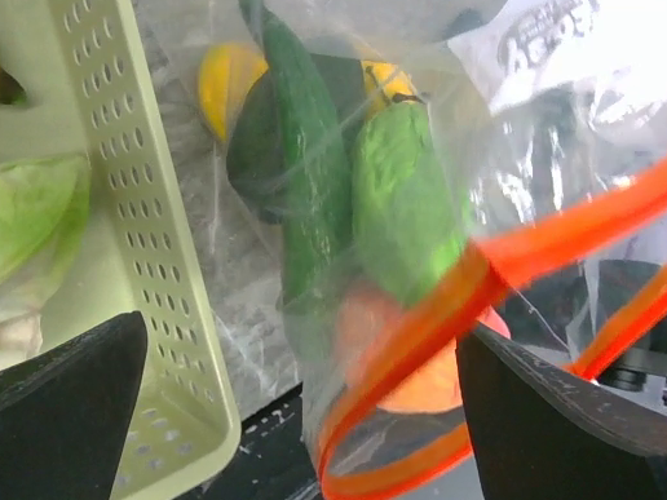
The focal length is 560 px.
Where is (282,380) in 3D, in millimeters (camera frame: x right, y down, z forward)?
(-33, 84, 358)

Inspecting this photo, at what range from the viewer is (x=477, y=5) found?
45.6cm

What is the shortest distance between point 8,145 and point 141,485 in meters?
0.167

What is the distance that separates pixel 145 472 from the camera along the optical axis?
23.3 centimetres

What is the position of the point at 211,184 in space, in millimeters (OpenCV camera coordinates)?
(-71, -38, 324)

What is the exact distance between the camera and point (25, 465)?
8.7 cm

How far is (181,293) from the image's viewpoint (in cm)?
24.3

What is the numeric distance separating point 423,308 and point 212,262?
213 mm

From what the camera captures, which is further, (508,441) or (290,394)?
(290,394)

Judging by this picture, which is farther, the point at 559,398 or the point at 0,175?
the point at 0,175

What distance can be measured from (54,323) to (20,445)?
206mm

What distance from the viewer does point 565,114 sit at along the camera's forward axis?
11.5 cm

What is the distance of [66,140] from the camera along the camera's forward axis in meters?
0.274

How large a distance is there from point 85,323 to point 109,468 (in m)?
0.177

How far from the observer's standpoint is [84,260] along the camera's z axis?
27.9cm

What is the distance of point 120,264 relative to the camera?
289 millimetres

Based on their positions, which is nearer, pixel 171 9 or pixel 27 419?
pixel 27 419

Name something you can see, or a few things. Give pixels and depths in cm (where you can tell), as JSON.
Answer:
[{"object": "dark green cucumber", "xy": [307, 182]}, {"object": "pale green tray", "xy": [164, 247], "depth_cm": 24.0}, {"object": "zipper", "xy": [656, 176], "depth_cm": 11.2}]
